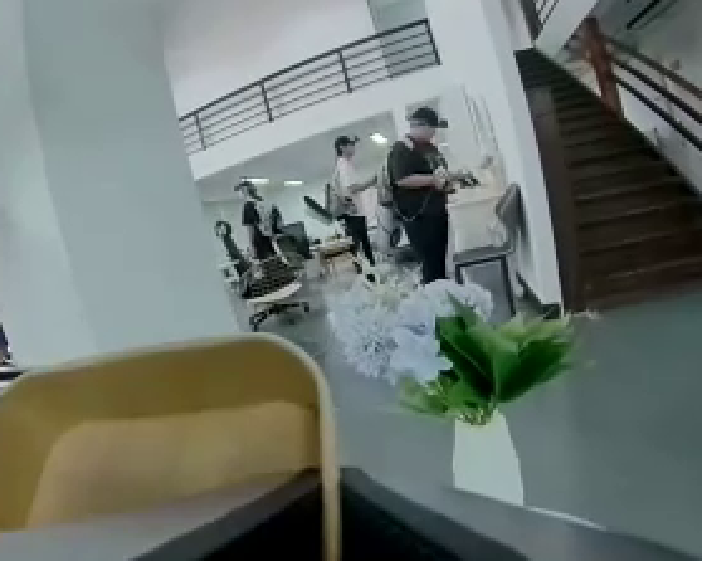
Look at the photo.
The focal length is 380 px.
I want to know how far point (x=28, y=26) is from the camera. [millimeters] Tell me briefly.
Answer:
Looking through the camera, point (x=28, y=26) is about 289 mm away.
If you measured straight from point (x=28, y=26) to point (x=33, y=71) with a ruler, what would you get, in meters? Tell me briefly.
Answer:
Going straight from point (x=28, y=26) to point (x=33, y=71) covers 0.058 m.
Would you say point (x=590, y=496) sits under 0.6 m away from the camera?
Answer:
No.
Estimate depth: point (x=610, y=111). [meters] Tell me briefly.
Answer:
Measured from the camera, point (x=610, y=111) is 3.250 m away.
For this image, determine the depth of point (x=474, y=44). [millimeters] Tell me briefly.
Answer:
The range from the camera to point (x=474, y=44) is 2240 mm.
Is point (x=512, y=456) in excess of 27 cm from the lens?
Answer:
Yes.
